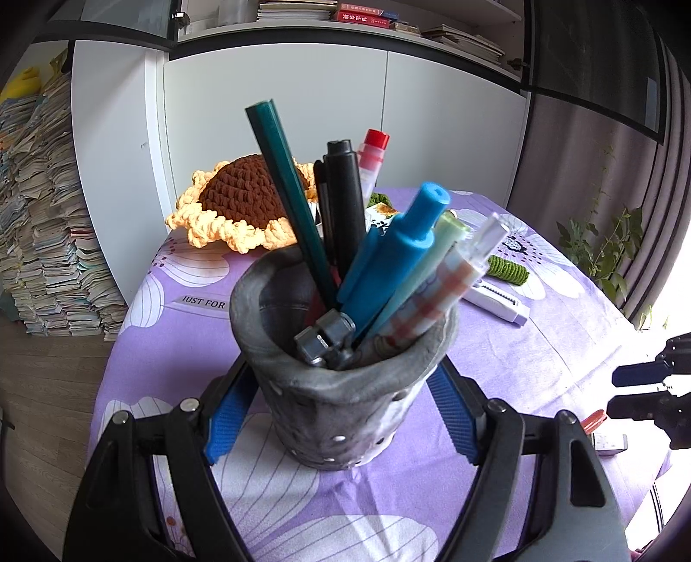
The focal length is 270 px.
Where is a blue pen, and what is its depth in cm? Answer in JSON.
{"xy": [385, 260], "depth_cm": 6.1}
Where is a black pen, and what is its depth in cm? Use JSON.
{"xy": [344, 199], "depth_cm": 7.2}
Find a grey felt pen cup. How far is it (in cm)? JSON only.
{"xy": [334, 420], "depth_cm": 6.6}
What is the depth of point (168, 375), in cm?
14.5
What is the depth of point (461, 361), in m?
0.17
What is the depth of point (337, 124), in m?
0.54
